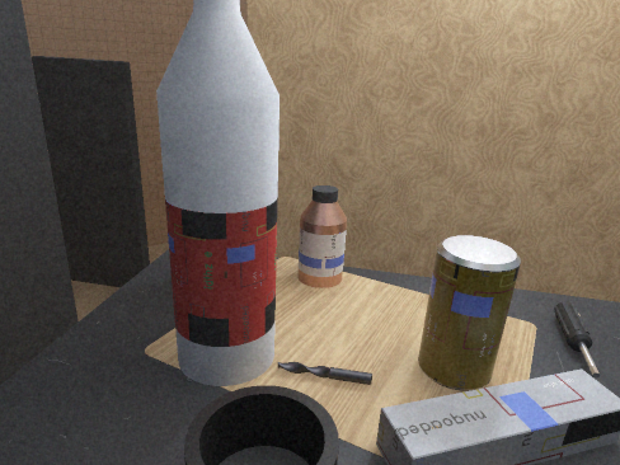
Input: Depth reading at point (466, 377)?
Output: 15.3 inches.
Input: What's the camera's distance to point (619, 385)?
Output: 16.4 inches.
Input: The bottle near (220, 188) is how far from the camera?
Output: 12.9 inches.
Input: What depth would a depth sensor at the camera report for point (468, 426)?
Output: 12.3 inches.
Input: Which is closest to the camera between the screwdriver near (576, 332) and point (361, 192)?
Output: The screwdriver near (576, 332).
Input: Do you think point (210, 234) or point (175, 316) is closer to the camera?
Output: Point (210, 234).
Input: What is the distance between the camera and point (474, 130)?
Output: 34.2 inches.
